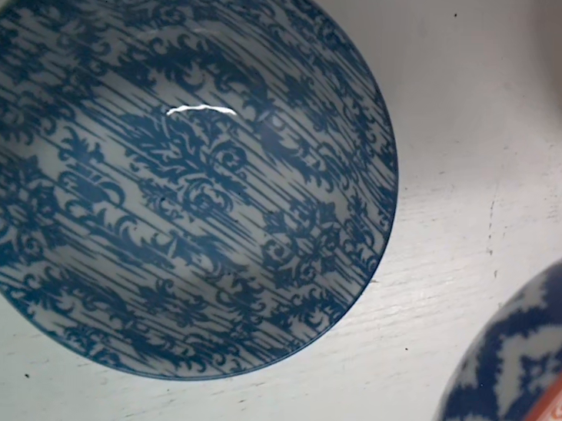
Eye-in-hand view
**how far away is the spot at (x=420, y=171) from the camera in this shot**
It's 23.4 cm away.

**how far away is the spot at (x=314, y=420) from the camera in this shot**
It's 25.3 cm away.

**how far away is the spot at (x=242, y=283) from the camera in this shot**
It's 21.1 cm away.

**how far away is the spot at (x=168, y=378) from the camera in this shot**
It's 17.8 cm away.

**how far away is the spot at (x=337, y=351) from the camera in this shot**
It's 24.8 cm away.

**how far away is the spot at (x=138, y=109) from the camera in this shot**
It's 20.4 cm away.

